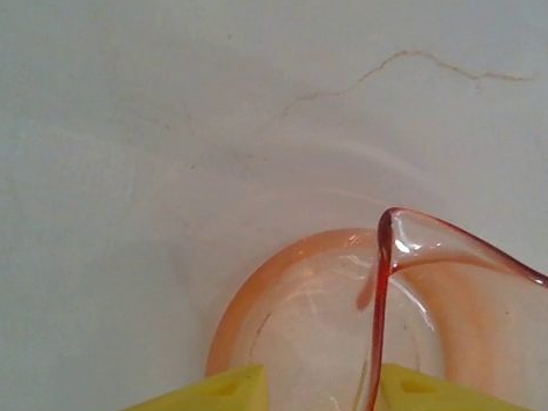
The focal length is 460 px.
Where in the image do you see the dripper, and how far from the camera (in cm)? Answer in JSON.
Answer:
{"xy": [322, 288], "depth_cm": 16.6}

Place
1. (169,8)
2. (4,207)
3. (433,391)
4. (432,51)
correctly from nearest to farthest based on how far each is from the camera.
1. (433,391)
2. (4,207)
3. (169,8)
4. (432,51)

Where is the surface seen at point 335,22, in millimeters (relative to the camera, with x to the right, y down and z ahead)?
(25, -74, 184)

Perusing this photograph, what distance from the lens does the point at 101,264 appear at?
0.489 feet

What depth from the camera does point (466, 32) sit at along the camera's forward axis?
202mm

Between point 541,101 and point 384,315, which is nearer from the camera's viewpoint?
point 384,315

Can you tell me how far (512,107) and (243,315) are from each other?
0.506ft

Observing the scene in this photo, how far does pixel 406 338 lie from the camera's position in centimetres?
17.2

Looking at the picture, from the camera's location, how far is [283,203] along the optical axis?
0.17m

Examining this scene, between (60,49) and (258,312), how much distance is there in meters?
0.11

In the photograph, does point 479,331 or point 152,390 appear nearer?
point 152,390

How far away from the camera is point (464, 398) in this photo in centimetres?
7.1

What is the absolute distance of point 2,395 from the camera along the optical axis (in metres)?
0.14

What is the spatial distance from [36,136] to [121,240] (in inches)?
1.64

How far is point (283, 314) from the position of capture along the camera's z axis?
161 mm

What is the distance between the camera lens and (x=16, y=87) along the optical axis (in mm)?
150

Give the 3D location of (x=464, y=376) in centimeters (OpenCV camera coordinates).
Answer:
(7.5, 6.8, 17.3)

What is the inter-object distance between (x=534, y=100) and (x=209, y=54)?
0.500 feet
